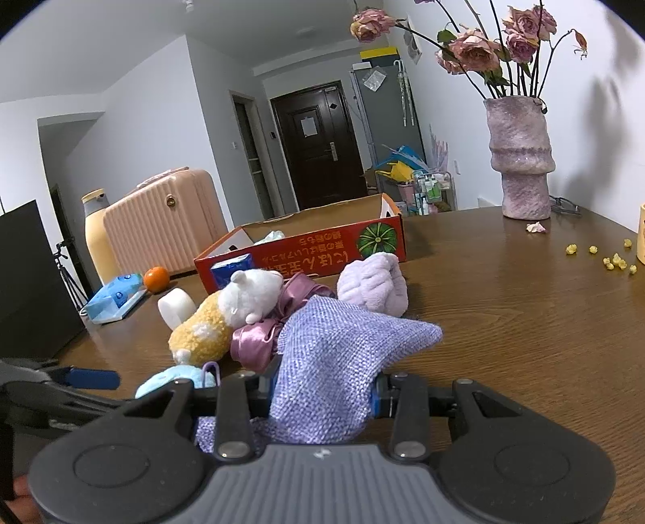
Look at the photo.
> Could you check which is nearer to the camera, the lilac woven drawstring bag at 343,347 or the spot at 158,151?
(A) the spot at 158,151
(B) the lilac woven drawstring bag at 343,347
B
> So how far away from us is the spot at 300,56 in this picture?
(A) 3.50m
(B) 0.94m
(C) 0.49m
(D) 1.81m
A
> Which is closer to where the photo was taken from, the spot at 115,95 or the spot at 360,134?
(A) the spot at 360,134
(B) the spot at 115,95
B
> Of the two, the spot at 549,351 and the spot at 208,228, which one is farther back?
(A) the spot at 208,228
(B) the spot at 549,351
A
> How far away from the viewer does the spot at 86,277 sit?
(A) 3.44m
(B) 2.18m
A
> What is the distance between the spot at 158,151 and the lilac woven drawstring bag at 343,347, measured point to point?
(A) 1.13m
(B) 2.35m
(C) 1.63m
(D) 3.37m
D
